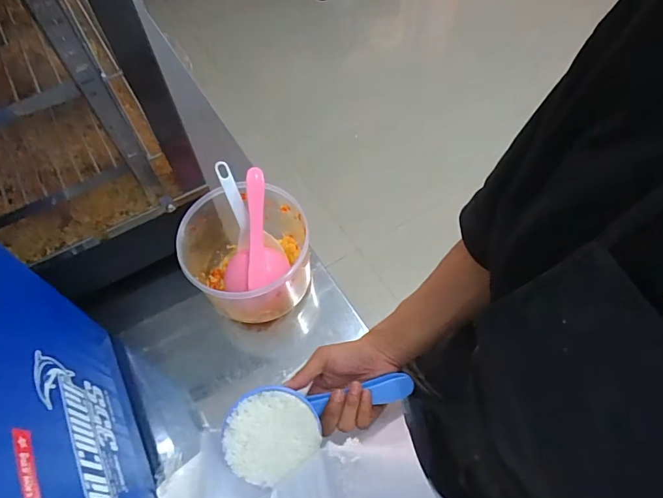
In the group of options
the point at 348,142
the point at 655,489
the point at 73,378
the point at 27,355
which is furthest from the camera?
the point at 348,142

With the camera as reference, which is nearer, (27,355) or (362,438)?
(27,355)

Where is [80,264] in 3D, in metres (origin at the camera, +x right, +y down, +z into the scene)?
(-0.332, 0.021, 0.562)

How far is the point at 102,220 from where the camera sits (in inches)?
21.45

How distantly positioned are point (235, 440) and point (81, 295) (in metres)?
0.33

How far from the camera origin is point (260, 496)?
0.43 m

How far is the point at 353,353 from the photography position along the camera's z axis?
48.4cm

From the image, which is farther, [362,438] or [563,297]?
[362,438]

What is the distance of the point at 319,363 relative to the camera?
473 millimetres

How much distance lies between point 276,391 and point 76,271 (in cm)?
33.3

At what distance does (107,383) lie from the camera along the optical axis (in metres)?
0.47

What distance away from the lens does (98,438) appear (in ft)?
1.30

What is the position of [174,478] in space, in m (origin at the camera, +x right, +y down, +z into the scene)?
(-0.181, 0.265, 0.493)

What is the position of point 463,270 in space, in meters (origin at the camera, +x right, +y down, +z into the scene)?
(0.138, 0.022, 0.443)

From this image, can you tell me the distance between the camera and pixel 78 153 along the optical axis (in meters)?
0.59

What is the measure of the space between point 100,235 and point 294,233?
28.4cm

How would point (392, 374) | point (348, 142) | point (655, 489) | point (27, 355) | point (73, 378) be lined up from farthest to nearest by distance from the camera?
1. point (348, 142)
2. point (392, 374)
3. point (73, 378)
4. point (27, 355)
5. point (655, 489)

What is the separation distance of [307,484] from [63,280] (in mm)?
407

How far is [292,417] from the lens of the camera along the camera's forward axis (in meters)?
0.43

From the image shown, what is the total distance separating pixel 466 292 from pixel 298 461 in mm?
241

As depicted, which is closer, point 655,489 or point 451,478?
point 655,489

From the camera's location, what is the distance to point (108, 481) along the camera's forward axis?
0.37m

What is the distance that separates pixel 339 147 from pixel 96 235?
1263mm
